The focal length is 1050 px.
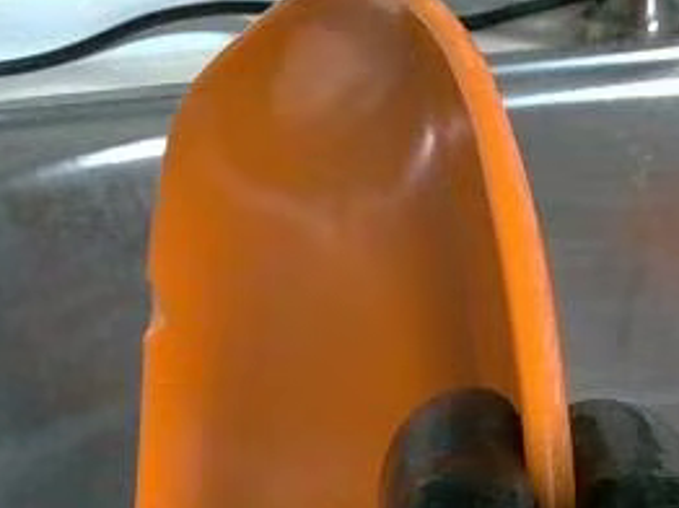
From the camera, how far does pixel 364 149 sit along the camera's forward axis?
157 mm

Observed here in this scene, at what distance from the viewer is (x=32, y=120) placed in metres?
0.376

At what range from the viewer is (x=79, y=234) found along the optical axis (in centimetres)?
34.5

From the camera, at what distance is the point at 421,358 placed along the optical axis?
13.9 centimetres

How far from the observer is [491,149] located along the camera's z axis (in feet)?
0.309

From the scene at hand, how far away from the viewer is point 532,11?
398 millimetres

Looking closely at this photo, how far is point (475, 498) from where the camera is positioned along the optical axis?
70mm

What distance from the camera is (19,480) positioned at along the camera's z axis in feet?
1.103

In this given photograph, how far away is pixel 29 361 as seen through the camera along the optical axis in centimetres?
33.7
